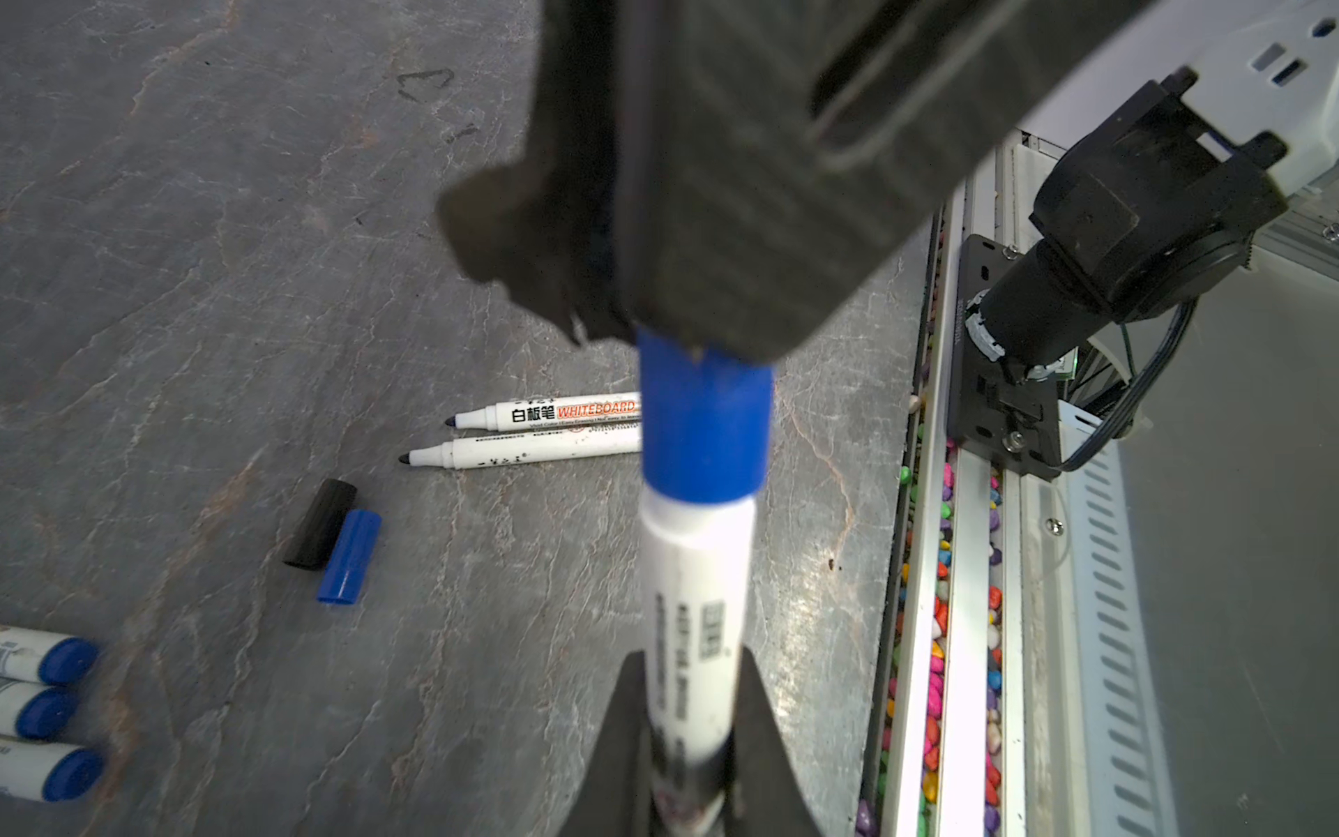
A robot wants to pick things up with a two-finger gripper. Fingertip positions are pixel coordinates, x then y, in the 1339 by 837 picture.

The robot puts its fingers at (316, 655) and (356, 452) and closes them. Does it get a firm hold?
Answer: Yes

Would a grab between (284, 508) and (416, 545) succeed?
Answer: Yes

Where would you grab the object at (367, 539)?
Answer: [[274, 539], [403, 548]]

